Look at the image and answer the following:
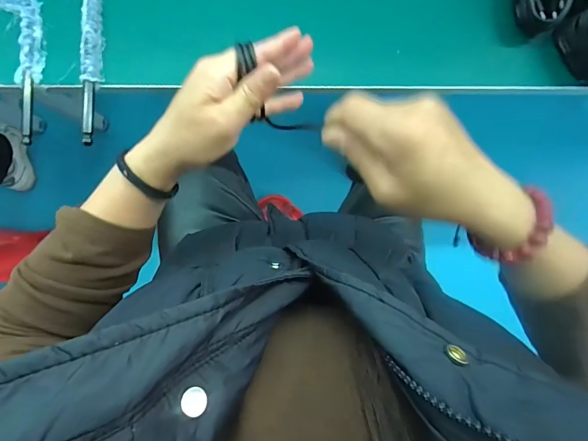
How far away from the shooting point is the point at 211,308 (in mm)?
156

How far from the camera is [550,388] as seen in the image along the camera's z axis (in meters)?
0.170

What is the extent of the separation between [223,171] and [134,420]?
45.3 centimetres

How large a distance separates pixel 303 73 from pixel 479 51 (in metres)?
0.270

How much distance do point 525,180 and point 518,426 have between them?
1.474 metres

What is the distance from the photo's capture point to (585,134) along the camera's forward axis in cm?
114.2

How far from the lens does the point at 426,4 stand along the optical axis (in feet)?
1.488

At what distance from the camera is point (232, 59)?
0.828 ft

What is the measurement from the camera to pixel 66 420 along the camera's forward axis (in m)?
0.114

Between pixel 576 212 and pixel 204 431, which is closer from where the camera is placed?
pixel 204 431

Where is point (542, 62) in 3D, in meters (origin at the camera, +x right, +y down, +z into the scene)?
(0.269, -0.171, 0.387)

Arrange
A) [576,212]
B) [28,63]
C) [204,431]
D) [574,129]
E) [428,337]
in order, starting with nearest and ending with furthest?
[204,431] < [428,337] < [28,63] < [574,129] < [576,212]

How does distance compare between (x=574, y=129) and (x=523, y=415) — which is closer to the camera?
(x=523, y=415)

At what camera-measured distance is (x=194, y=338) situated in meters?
0.146

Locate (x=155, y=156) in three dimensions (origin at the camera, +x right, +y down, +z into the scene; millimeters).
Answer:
(-101, -47, 263)

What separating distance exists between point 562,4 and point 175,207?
0.502 meters

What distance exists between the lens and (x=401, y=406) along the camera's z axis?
18.4 cm

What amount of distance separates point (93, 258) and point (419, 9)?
474mm

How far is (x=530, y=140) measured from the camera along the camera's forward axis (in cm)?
128.7

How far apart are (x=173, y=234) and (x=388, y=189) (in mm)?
384

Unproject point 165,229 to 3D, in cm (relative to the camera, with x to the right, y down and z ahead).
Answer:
(-18.8, 1.2, 53.8)

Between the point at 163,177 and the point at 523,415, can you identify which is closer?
the point at 523,415

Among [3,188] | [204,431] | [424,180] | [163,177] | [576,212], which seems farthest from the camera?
[576,212]
